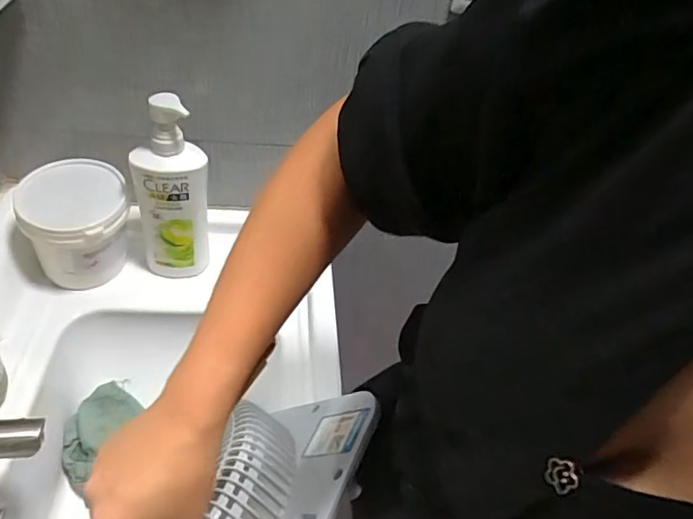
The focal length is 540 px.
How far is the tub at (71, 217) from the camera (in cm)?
67.6
